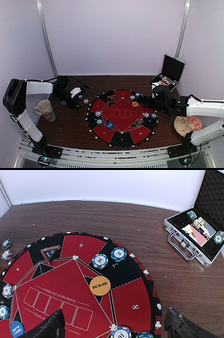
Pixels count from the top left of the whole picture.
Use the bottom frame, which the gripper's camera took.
<question>Based on this photo, what's the distance between the orange BIG BLIND disc seen at column 99, row 285 and the spot at column 48, row 195?
A) 0.18 m B) 0.31 m C) 0.55 m D) 0.10 m</question>
<answer>C</answer>
<question>For this image, is the spot at column 7, row 277 less than 0.6 m away from the camera?
A) Yes B) No</question>
<answer>A</answer>
<question>Distance of the spot at column 43, row 215 from the lens?
A) 0.72 m B) 1.74 m C) 1.12 m D) 0.46 m</question>
<answer>D</answer>
<question>In this picture, how far from the camera is the orange BIG BLIND disc seen at column 99, row 285?
A) 0.27 m B) 0.58 m</question>
<answer>A</answer>
<question>How long would a straight line from the spot at column 7, row 277 to the spot at column 89, row 289 be?
A) 0.53 m B) 0.28 m</question>
<answer>B</answer>
<question>Report the depth value at the spot at column 43, row 190.
A) 0.77 m B) 0.34 m C) 0.51 m</question>
<answer>C</answer>
